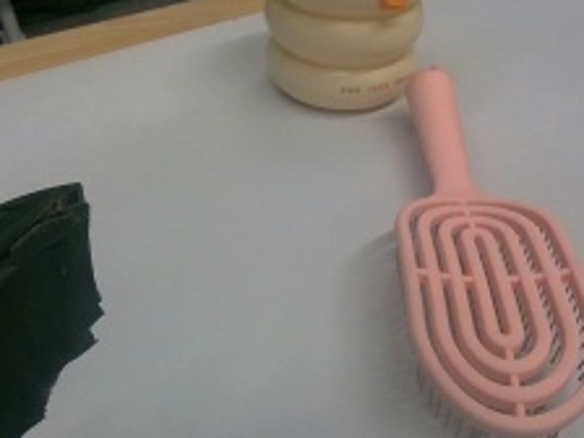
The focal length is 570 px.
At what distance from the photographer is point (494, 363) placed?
20.0 cm

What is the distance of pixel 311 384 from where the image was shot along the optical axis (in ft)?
0.74

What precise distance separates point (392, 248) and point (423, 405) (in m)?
0.08

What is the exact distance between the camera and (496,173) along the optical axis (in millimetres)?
323

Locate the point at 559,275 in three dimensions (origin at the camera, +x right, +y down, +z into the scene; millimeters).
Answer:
(105, 22, 219)

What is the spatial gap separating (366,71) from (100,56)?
0.666 feet

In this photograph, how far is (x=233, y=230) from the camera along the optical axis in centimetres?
28.7

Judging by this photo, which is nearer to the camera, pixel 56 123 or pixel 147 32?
pixel 56 123

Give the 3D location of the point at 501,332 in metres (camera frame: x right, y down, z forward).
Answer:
(0.079, 0.043, 0.213)

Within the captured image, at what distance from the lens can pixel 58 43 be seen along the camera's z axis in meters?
0.47

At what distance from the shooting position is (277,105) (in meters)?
0.37

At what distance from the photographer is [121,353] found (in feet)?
0.78

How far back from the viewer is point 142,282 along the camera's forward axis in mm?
263

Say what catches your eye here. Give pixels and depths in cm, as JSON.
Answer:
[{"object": "brush", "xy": [499, 306], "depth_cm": 21.6}]

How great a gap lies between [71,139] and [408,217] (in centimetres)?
21.1

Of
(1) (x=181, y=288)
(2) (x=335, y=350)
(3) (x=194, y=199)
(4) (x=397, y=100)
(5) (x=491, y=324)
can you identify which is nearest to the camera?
(5) (x=491, y=324)

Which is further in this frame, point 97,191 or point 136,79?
point 136,79

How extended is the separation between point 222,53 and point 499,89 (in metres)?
0.20
